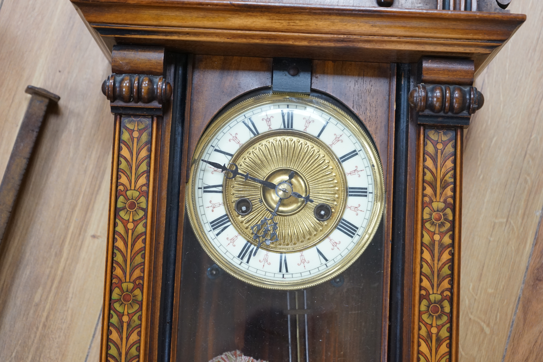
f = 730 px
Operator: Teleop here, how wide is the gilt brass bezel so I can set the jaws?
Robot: around 6.4 inches
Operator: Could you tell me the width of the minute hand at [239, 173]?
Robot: around 0.3 inches
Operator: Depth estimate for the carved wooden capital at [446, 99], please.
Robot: around 22.6 inches
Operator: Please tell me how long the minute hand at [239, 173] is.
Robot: around 2.6 inches
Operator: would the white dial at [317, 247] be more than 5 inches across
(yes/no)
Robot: yes
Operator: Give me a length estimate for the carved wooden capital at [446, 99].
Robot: around 2.3 inches
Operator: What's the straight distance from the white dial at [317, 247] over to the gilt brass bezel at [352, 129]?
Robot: around 4.0 inches
